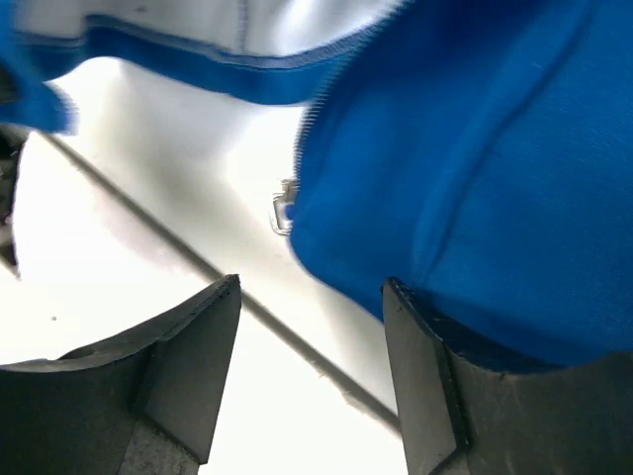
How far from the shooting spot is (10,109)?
15.2 centimetres

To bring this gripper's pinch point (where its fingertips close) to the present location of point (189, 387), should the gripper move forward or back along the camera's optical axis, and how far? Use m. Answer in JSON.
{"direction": "back", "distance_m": 0.055}

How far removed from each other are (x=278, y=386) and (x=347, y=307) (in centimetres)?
6.9

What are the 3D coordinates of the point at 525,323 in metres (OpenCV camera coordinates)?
(0.077, 0.034, 0.148)

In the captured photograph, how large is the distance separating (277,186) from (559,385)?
0.175 m

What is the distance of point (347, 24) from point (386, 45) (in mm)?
22

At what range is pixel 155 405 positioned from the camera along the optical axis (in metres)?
0.076

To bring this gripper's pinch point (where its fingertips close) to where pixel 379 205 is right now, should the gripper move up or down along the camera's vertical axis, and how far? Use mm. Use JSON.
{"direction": "up", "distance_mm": 32}

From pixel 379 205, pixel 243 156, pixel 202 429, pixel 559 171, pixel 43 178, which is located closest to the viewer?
pixel 202 429

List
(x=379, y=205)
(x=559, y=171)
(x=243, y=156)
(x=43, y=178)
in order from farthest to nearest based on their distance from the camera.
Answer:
(x=43, y=178), (x=243, y=156), (x=379, y=205), (x=559, y=171)

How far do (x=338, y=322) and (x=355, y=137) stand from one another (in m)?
0.094

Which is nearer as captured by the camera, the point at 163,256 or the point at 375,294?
the point at 375,294

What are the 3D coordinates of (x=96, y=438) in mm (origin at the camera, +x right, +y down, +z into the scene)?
(-36, 32, 60)

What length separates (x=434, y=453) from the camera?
0.078 meters

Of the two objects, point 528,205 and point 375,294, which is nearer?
point 528,205

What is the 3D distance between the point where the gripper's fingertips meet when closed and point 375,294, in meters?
0.045

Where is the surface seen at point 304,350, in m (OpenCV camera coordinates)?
(-0.012, 0.064, 0.214)

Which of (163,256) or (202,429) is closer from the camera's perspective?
(202,429)

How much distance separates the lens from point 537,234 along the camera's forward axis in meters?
0.142

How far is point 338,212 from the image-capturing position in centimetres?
17.7

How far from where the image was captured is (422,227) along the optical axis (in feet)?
0.525

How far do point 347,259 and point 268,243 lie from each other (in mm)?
52

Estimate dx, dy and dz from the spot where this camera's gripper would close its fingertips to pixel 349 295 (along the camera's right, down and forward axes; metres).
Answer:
(0.018, 0.011, 0.043)

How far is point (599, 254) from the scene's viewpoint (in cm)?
13.4

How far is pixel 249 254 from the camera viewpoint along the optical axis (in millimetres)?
221

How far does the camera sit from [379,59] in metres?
0.154

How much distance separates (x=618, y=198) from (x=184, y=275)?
22.3cm
